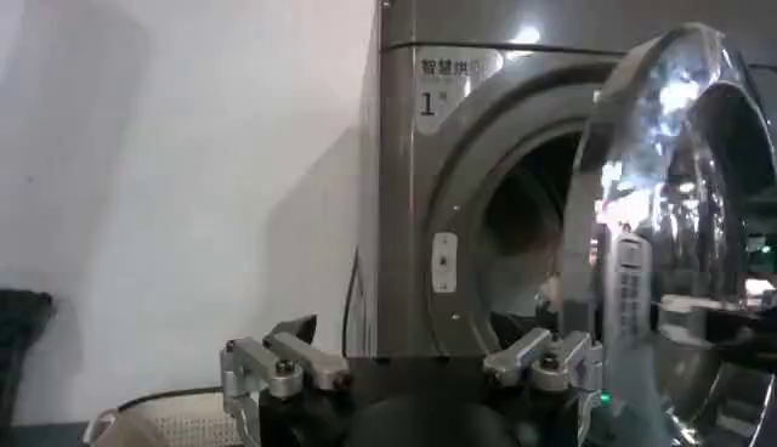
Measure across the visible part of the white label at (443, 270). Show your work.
Physical size ≈ 8.4 cm
Opposite edges: (443, 292), (444, 232)
Size in the image = √((444 − 443)² + (292 − 232)²) = 60 px
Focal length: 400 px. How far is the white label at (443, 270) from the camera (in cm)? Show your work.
Distance = focal length × physical size / size in the image = 400 × 8.4 / 60 = 56.0 cm
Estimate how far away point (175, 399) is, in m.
0.887
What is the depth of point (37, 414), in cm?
120.4
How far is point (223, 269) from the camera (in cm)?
125.0
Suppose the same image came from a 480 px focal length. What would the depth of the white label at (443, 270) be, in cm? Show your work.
Distance = focal length × physical size / size in the image = 480 × 8.4 / 60 = 67.2 cm
